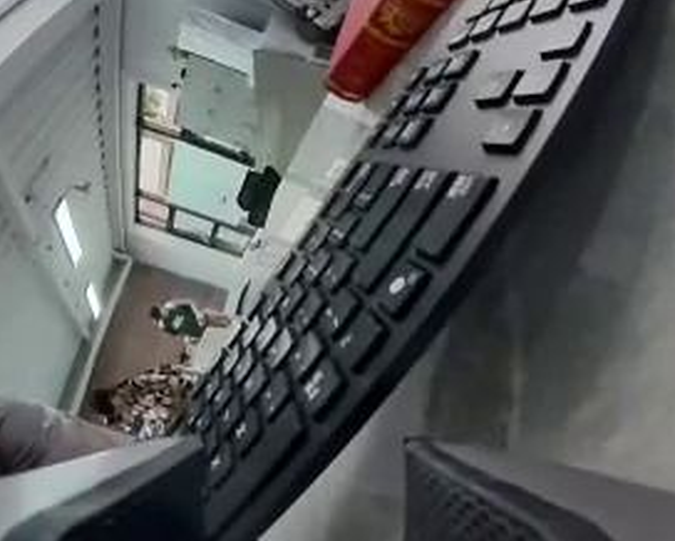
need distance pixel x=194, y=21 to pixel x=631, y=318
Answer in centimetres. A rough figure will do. 327
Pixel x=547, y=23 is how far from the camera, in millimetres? 112
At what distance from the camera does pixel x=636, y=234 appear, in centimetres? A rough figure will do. 10
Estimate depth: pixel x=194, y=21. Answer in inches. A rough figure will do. 96
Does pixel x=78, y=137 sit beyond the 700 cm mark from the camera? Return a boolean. False
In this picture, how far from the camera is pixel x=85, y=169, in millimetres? 3740
